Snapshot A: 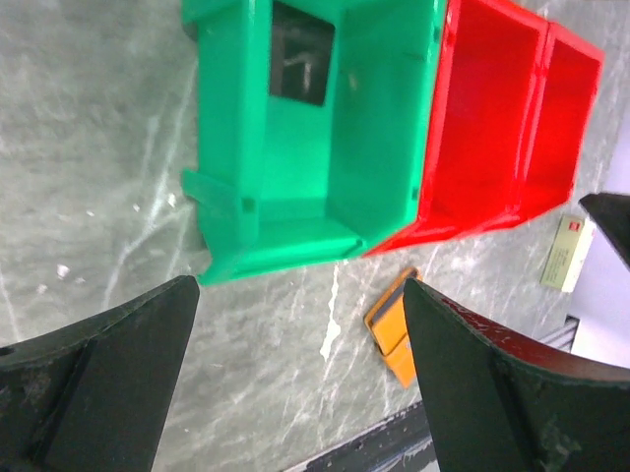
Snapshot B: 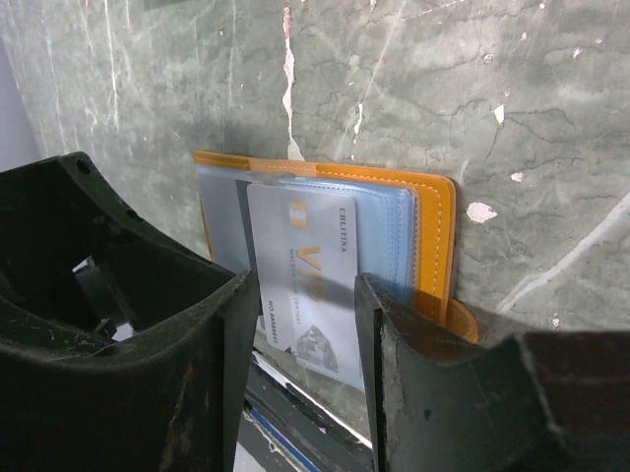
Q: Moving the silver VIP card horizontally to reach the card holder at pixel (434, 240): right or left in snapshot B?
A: right
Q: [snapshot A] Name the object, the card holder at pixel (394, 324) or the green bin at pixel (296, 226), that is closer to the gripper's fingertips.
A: green bin
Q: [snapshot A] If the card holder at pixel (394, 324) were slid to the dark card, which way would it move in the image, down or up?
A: up
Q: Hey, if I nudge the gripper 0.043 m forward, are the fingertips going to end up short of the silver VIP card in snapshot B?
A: No.
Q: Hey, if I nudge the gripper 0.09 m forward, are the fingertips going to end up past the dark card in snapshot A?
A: No.
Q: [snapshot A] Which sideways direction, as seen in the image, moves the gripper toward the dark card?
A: left
